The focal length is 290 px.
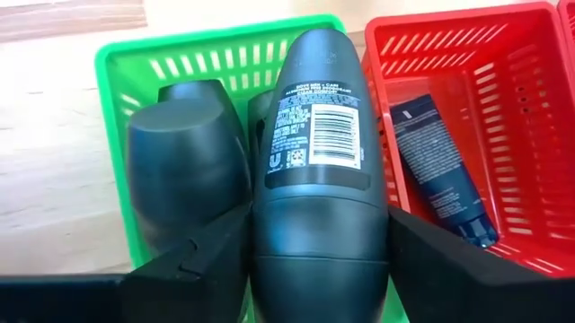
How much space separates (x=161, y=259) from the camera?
6.4 cm

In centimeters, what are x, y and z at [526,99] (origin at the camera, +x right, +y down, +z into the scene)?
(14.5, -4.0, 17.7)

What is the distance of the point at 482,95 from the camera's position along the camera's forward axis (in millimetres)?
202

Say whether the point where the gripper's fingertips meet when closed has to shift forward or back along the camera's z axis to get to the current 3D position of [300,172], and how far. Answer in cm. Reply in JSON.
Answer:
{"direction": "back", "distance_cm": 2.3}

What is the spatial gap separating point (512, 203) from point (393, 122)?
9.8 cm

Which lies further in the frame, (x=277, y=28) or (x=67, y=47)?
(x=67, y=47)

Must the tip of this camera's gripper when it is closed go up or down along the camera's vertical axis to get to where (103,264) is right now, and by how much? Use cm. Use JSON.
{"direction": "down", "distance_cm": 3.9}

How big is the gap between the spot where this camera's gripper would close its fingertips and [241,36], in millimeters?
87

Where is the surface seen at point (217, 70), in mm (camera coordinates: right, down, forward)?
(-37, -48, 147)

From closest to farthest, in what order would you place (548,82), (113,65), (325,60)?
1. (325,60)
2. (113,65)
3. (548,82)

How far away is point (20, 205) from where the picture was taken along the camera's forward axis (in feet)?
0.540

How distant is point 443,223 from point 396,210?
0.104 metres

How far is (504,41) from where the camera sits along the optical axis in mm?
178

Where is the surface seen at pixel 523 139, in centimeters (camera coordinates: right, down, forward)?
(14.7, -1.6, 18.2)

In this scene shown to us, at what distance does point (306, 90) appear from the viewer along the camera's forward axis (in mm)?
98

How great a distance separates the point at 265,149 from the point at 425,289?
6.3 cm

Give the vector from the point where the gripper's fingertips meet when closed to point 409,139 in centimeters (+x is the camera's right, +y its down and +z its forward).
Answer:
(6.7, -3.5, 7.8)

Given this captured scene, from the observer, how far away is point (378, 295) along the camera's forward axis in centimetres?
8.4

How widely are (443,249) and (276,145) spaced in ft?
0.183

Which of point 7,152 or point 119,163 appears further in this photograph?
point 7,152

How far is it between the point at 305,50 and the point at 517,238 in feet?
0.632

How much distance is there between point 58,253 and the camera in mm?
165

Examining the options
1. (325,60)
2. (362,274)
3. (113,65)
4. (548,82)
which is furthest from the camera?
(548,82)

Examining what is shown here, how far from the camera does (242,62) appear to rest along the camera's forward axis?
0.148 m

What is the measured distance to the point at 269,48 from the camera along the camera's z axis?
0.475 ft

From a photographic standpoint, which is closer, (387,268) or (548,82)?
(387,268)
